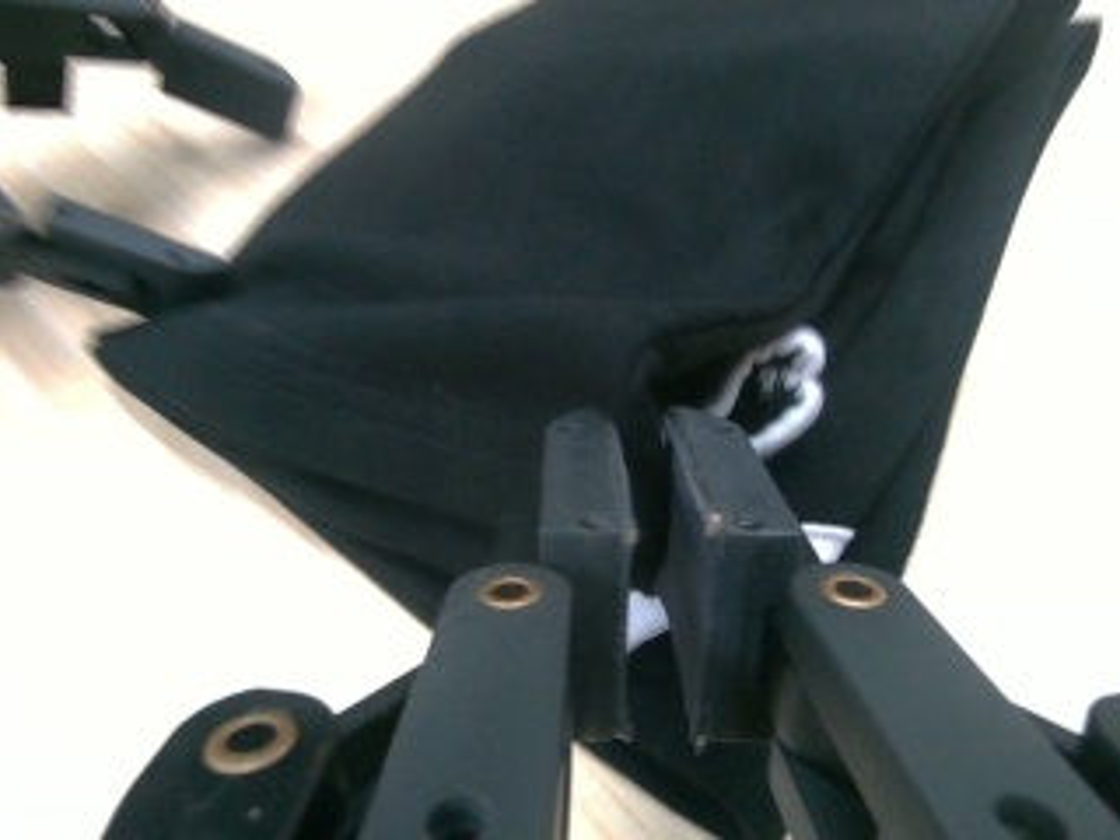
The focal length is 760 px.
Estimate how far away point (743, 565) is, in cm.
7.5
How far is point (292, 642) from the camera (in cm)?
15.8
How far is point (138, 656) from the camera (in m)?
0.17
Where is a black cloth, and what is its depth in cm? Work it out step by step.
Location: (666, 180)
Opposite edges: (180, 309), (981, 309)
Apparent size = 981 − 180 = 801 px
Physical size ≈ 19.7 cm
Depth = focal length × physical size / apparent size = 760 × 19.7 / 801 = 18.7 cm
